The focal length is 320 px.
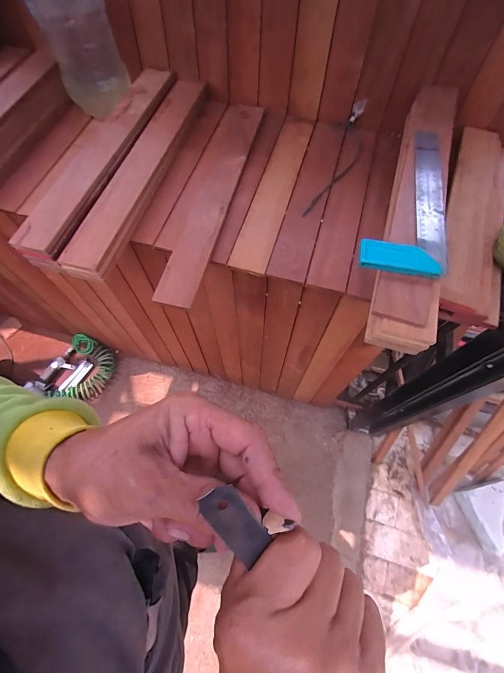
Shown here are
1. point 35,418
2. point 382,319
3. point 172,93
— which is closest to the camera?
point 35,418

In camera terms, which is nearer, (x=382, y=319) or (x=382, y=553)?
(x=382, y=319)

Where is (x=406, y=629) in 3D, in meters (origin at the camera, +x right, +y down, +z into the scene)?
(0.464, 0.880, 0.976)

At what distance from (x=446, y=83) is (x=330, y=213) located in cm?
30.9

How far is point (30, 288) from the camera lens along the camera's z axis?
3.333ft

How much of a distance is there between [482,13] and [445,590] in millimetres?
1430

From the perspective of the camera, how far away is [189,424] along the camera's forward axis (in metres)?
0.170

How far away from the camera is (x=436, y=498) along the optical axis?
1.110m

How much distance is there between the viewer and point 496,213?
544mm

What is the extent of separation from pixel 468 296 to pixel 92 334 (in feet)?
3.980

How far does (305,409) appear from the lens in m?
1.277

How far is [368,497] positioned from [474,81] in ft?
3.844

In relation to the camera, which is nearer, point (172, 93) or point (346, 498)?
point (172, 93)

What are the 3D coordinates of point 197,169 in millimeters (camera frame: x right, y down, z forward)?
(-104, -319, 620)

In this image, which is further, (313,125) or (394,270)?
(313,125)

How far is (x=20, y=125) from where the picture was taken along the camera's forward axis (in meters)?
0.673

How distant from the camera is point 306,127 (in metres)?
0.687

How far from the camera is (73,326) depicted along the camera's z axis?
1.238 metres

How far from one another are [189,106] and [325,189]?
1.148ft

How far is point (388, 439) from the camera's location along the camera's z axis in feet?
3.660

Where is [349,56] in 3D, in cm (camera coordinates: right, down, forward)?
(17.9, -51.5, 59.7)

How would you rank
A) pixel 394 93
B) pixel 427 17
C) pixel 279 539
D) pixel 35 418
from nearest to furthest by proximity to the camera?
pixel 279 539, pixel 35 418, pixel 427 17, pixel 394 93

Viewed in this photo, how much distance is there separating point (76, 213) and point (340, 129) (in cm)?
55.2
